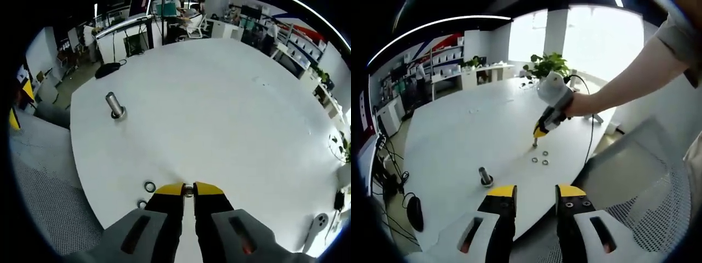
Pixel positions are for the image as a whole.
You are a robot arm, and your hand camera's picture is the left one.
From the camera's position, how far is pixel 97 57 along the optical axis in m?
2.25

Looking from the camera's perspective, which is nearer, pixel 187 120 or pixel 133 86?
pixel 187 120

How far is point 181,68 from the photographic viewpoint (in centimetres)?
33.1

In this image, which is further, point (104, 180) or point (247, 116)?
point (247, 116)

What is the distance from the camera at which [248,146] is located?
0.667ft

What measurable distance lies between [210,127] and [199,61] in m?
0.28

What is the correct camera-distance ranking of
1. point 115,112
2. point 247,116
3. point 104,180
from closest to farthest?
point 104,180, point 115,112, point 247,116

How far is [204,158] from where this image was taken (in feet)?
0.62

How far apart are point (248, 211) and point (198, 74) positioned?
0.36m

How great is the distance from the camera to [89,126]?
21.7cm

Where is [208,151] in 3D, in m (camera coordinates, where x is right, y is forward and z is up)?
(0.044, 0.197, -0.034)

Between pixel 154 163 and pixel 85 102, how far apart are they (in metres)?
0.31

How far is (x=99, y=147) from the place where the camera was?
0.629 feet

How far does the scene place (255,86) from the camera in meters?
0.31

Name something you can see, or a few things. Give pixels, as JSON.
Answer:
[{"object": "controller", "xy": [316, 223]}, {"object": "small washer", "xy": [188, 190]}]

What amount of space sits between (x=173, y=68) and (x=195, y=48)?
240mm

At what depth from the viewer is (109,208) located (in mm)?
136

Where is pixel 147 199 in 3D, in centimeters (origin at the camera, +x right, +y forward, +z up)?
(-5.6, 15.3, -10.6)
